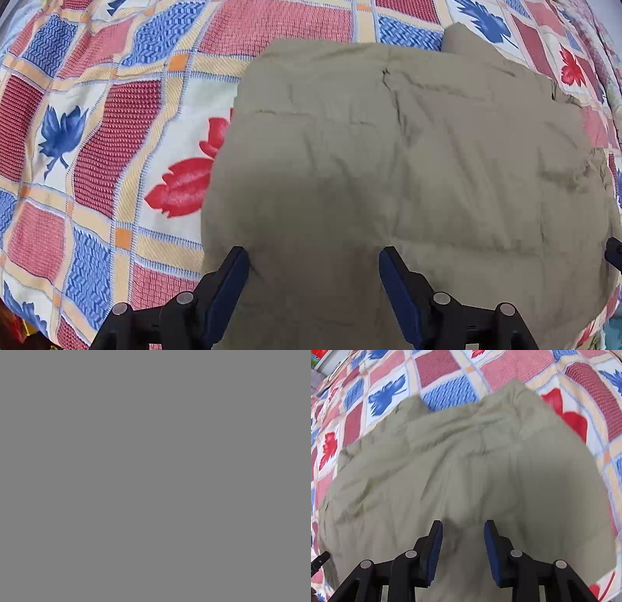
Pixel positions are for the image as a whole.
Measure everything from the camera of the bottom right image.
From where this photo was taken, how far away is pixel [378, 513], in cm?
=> roughly 15.1 centimeters
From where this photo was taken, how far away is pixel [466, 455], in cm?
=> roughly 16.7 centimeters
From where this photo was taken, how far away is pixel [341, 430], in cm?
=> roughly 36.5 centimeters
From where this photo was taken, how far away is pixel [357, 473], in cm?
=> roughly 17.8 centimeters
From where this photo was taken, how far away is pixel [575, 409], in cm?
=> roughly 16.2 centimeters
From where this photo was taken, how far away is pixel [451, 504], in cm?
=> roughly 14.2 centimeters
